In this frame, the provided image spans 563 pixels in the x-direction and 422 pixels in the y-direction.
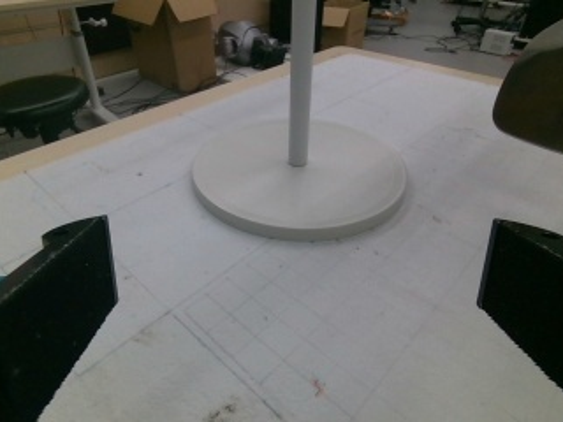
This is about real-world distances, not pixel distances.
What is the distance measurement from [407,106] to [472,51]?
2.926 meters

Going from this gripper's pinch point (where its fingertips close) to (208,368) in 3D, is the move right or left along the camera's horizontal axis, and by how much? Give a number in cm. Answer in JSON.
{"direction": "left", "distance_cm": 4.5}

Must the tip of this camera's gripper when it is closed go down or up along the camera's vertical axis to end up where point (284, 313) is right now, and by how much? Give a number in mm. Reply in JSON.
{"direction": "down", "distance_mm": 60}

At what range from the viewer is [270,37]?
2.566m

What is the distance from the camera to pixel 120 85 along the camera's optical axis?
91.79 inches

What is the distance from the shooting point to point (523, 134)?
0.291 m

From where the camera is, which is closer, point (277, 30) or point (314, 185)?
point (314, 185)

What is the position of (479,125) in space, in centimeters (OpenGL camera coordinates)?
(24.5, 10.6, -48.9)

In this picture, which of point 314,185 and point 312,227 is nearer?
point 312,227

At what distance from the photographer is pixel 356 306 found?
25.7 cm

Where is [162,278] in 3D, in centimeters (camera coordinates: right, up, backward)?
(-8.6, -4.9, -27.1)

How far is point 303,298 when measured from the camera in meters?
0.261

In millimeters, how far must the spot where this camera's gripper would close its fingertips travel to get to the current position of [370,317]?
159

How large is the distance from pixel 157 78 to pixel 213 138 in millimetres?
2149

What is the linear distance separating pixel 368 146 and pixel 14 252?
34.3 centimetres

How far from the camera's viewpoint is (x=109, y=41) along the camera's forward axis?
2373 millimetres

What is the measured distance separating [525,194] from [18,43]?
2.157 m

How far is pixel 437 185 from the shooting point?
14.86 inches

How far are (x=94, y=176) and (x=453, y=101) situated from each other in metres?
0.481

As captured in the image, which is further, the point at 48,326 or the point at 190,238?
the point at 190,238

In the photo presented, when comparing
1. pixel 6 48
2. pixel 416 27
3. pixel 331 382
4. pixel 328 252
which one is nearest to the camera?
pixel 331 382

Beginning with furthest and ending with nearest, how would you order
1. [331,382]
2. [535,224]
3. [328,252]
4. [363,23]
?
1. [363,23]
2. [535,224]
3. [328,252]
4. [331,382]

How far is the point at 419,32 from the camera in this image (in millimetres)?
3392

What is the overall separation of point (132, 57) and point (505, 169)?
2644mm

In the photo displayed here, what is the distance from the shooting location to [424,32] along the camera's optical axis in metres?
3.392

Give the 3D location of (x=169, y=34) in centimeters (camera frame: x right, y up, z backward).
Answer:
(-60.0, 94.7, -200.6)

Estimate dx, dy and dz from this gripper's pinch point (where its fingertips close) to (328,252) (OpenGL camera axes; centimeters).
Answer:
(3.3, -2.5, -18.4)
